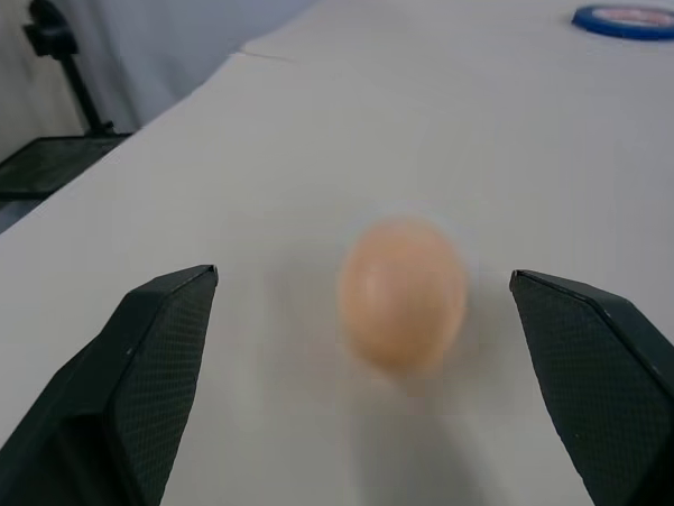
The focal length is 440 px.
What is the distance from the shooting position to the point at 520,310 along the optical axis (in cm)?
10.0

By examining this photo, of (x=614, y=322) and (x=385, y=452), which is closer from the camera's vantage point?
(x=614, y=322)

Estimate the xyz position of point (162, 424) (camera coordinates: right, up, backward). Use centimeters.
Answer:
(-2.8, -2.8, -7.1)

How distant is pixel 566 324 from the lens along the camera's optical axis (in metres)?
0.08

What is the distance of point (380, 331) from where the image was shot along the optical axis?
0.419ft

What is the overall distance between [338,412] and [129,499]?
0.210ft

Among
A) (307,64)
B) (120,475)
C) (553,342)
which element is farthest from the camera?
(307,64)

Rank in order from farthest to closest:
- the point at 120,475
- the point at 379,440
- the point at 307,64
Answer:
the point at 307,64
the point at 379,440
the point at 120,475

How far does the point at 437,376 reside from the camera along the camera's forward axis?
0.407 ft

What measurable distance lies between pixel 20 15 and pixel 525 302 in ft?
3.48

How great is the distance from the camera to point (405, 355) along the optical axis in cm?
12.6

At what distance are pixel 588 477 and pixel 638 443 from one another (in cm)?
1.3

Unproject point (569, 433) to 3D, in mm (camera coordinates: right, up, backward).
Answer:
(41, -32, -78)

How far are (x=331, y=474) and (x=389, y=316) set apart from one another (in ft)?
0.14

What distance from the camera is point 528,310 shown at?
0.10 metres

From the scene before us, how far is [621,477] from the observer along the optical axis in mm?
66

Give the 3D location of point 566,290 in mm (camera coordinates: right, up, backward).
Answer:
(43, -7, -83)

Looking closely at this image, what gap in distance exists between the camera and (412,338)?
126mm

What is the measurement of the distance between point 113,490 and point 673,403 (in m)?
0.08

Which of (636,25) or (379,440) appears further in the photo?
(636,25)

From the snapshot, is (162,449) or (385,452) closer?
(162,449)

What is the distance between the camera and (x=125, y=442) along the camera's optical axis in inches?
2.36
